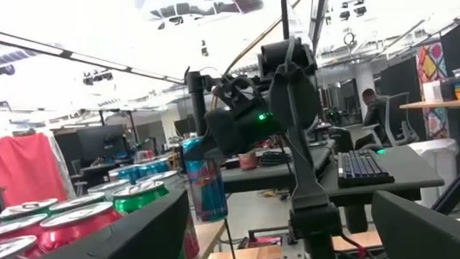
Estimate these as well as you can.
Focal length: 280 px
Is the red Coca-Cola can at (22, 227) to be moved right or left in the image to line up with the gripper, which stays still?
Right
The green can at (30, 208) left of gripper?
Yes
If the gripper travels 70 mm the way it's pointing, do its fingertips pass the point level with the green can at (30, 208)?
No
